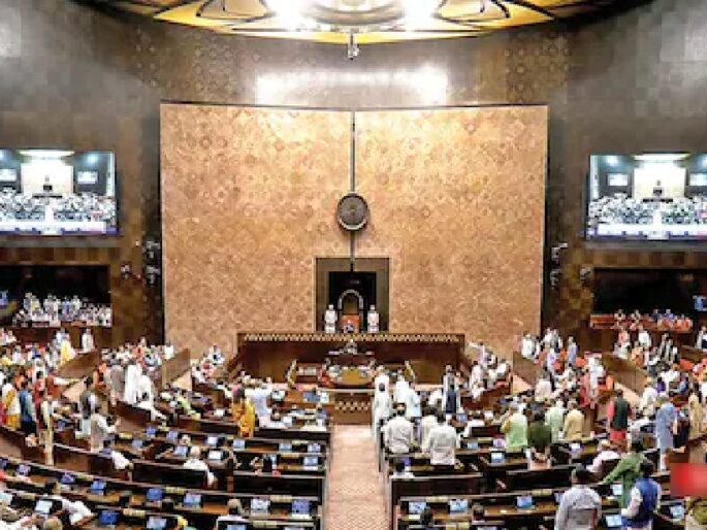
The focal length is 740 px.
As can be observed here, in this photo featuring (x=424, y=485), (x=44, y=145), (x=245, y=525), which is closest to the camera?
(x=245, y=525)

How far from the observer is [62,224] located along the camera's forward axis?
821 inches

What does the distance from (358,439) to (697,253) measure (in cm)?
1203

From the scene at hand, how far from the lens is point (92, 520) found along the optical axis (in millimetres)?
7745

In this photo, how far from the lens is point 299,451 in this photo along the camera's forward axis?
35.0 ft

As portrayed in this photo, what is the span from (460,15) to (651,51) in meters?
5.37

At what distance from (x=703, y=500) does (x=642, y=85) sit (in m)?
16.6

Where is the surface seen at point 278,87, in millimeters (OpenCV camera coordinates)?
(-2280, -5386, 22452)

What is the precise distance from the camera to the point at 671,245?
68.7 ft

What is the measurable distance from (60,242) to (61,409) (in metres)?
9.37

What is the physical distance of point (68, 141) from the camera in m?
20.8

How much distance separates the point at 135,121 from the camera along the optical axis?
21390 millimetres

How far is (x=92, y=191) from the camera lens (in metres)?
20.9

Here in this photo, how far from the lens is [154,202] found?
21.7 metres

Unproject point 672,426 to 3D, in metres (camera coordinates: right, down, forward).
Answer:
(4.85, 2.46, 11.33)

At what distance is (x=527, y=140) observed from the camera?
21.3m

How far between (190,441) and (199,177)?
12044 millimetres

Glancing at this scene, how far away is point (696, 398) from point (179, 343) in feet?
46.9

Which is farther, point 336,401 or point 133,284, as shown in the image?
point 133,284

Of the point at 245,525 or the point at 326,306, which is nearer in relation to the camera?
the point at 245,525

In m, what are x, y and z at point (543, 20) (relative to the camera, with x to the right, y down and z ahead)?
(5.48, -7.07, 21.48)

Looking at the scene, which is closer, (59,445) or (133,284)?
(59,445)

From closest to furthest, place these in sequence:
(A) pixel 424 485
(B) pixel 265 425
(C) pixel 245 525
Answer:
1. (C) pixel 245 525
2. (A) pixel 424 485
3. (B) pixel 265 425
